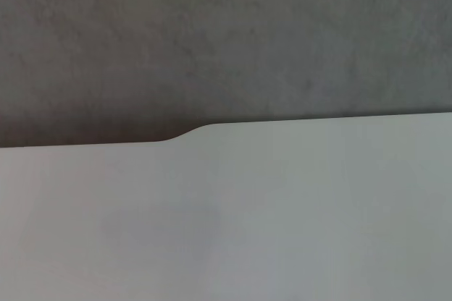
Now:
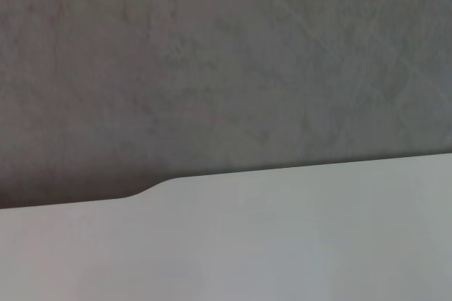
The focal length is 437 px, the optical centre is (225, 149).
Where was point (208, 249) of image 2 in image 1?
[245, 196]
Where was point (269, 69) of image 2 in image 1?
[320, 12]
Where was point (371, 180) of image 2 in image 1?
[417, 134]
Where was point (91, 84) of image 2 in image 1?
[131, 21]
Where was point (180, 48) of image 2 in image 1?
out of view
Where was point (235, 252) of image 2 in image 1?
[272, 200]
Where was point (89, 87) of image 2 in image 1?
[129, 25]
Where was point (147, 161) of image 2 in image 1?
[184, 105]
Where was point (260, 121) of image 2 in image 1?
[304, 68]
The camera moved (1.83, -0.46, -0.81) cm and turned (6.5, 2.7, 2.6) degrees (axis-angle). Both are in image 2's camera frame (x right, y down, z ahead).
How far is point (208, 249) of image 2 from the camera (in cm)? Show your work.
Same point in image 1: (245, 196)
Lens distortion: small
With the camera's turn undone = (245, 196) rotated by (-6.5, -2.7, -2.6) degrees = (228, 246)
Shift in x = 228 - 208 = 20 px
Pixels from centre = 228 - 225 = 3 px
Depth = (focal length * move right - pixels from centre * move ahead) / shift = (437 * 1.83 - 3 * (-0.81)) / 20 = (799.71 - (-2.43)) / 20 = 802.14 / 20 = 40.1 cm
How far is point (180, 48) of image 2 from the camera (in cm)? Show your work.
Same point in image 1: out of view, so can't triangulate
Depth by eye: about 39.3 cm
